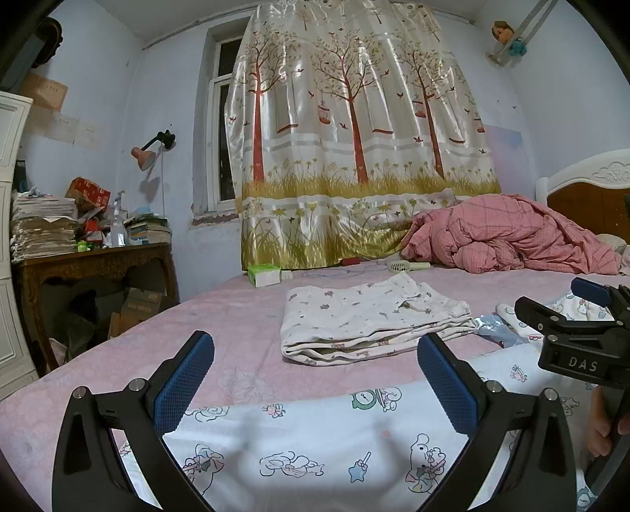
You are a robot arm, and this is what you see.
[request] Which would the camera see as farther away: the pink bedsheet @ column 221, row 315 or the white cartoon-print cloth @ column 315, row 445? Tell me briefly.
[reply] The pink bedsheet is farther.
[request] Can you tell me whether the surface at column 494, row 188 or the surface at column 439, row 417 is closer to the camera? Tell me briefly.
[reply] It looks like the surface at column 439, row 417 is nearer.
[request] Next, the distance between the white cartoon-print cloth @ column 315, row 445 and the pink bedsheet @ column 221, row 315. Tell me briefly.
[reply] ~46.0 centimeters
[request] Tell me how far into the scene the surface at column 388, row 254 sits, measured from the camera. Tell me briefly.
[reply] Its depth is about 113.1 centimeters.
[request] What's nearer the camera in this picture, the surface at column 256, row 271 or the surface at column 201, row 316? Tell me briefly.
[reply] Going with the surface at column 201, row 316.
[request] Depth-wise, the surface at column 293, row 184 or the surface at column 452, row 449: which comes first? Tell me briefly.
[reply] The surface at column 452, row 449.
